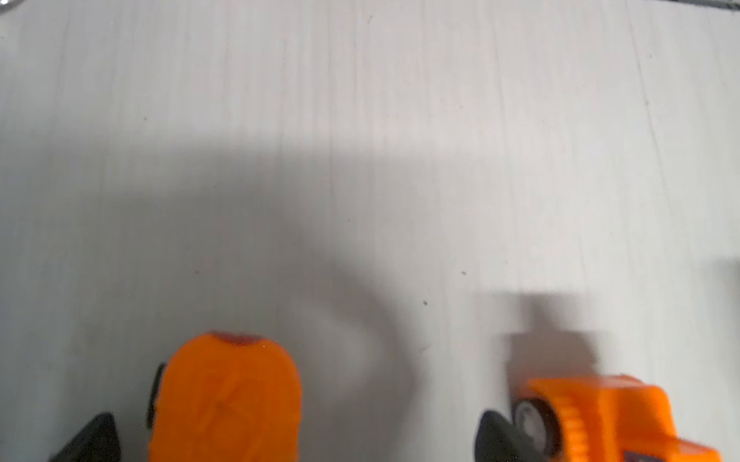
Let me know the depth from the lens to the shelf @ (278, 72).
12.2 cm
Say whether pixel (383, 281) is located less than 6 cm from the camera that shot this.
no
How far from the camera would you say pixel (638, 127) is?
16.1 cm
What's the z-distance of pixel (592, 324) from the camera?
14.0 cm
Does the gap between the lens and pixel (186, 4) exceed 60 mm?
yes
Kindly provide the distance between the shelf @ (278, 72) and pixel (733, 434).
16.2 cm
